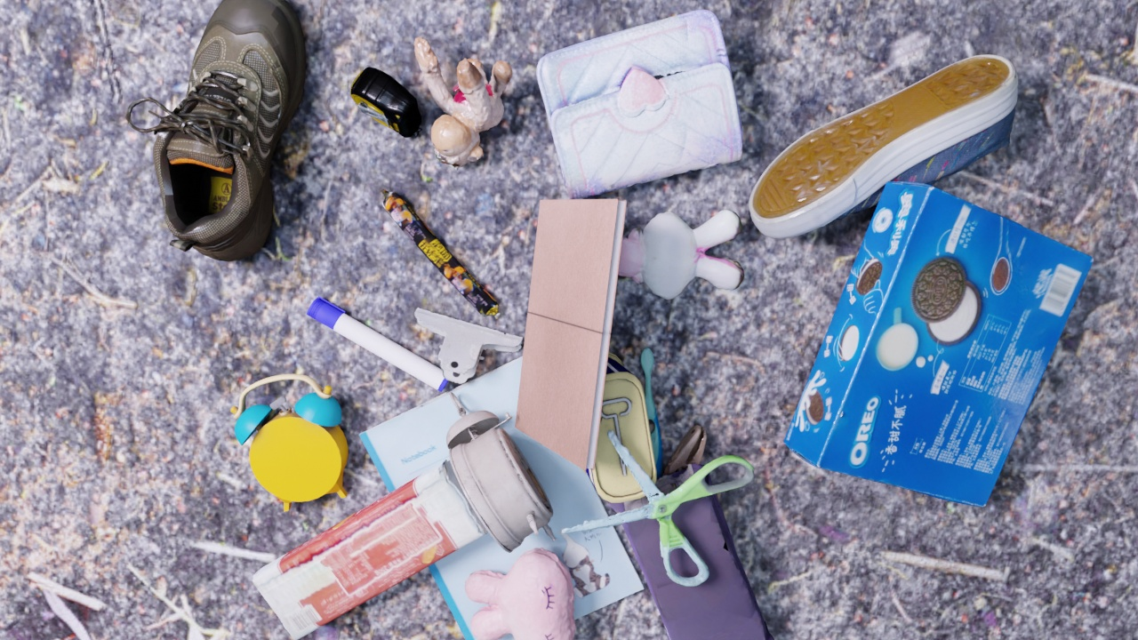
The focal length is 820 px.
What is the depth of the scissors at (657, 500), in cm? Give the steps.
Edges: (609, 431), (737, 488)
Physical span across the line of sight ≈ 11.7 cm
Span in the image = √((737 - 609)² + (488 - 431)²) = 140 px
Distance from the camera = focal length × physical span / span in the image = 820 × 11.7 / 140 = 68.5 cm
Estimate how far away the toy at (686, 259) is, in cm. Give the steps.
Edges: (618, 271), (743, 271)
Physical span across the line of sight ≈ 11.0 cm
Span in the image = 743 - 618 = 125 px
Distance from the camera = focal length × physical span / span in the image = 820 × 11.0 / 125 = 72.2 cm
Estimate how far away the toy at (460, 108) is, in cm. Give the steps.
Edges: (417, 37), (477, 160)
Physical span across the line of sight ≈ 11.7 cm
Span in the image = √((477 - 417)² + (160 - 37)²) = 137 px
Distance from the camera = focal length × physical span / span in the image = 820 × 11.7 / 137 = 70.0 cm
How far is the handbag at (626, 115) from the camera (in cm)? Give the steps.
Edges: (548, 127), (733, 81)
Physical span across the line of sight ≈ 16.1 cm
Span in the image = √((733 - 548)² + (127 - 81)²) = 191 px
Distance from the camera = focal length × physical span / span in the image = 820 × 16.1 / 191 = 69.1 cm
